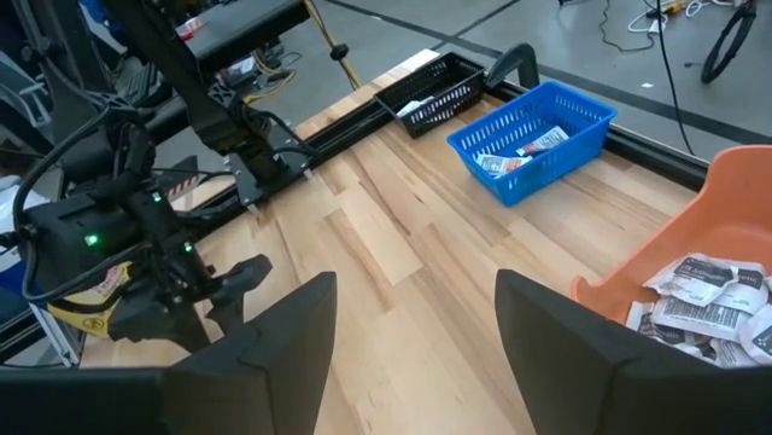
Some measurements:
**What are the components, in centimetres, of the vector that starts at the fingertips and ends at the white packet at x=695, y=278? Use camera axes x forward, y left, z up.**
(19.3, -23.4, -2.7)

